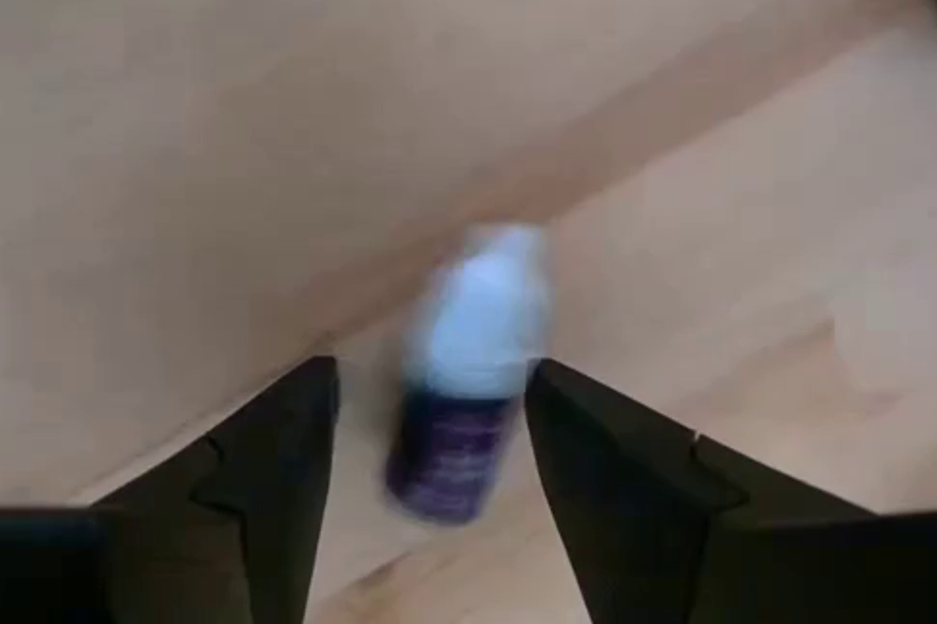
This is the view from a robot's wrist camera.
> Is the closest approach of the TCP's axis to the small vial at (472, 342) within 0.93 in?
yes
